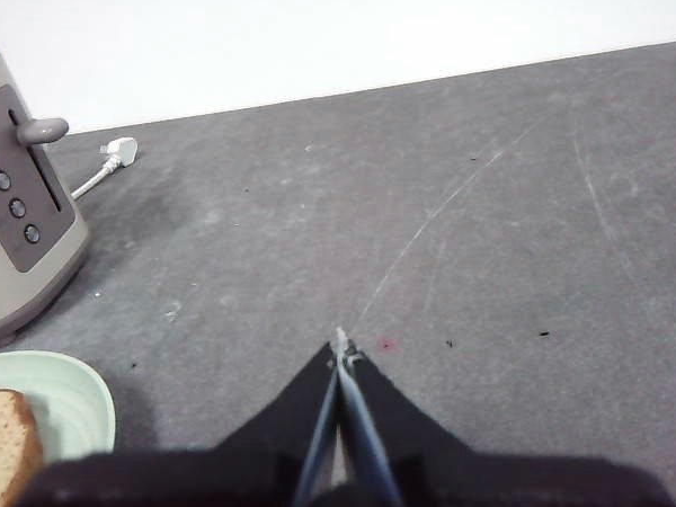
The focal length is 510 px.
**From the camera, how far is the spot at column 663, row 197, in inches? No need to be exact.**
Around 15 in.

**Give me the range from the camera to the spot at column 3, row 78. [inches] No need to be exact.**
Approximately 14 in.

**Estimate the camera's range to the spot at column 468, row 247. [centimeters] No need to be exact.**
About 37 cm from the camera.

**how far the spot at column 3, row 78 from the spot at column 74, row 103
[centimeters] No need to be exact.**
I get 48 cm.

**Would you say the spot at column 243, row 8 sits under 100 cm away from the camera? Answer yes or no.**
yes

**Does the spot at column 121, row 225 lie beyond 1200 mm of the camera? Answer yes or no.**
no

